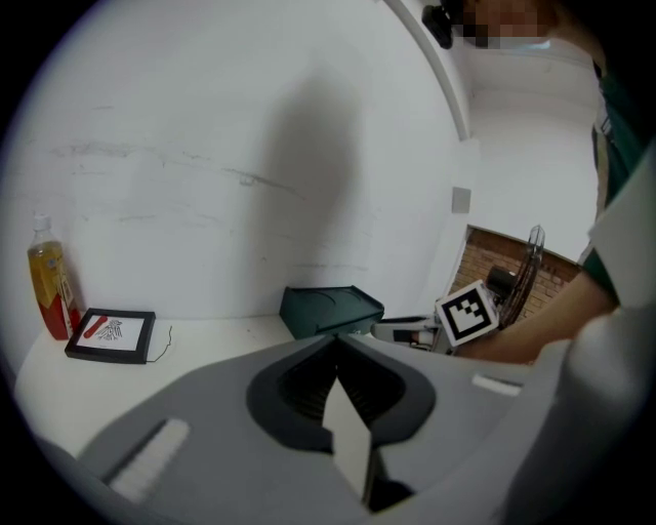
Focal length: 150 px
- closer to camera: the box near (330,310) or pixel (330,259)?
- the box near (330,310)
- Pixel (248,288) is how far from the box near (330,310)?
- approximately 181 mm
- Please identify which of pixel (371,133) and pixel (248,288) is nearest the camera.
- pixel (248,288)
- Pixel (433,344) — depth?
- approximately 179 mm
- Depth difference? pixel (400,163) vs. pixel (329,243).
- approximately 71 mm
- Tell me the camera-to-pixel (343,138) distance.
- approximately 309 mm
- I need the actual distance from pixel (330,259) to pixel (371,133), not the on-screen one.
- approximately 372 mm
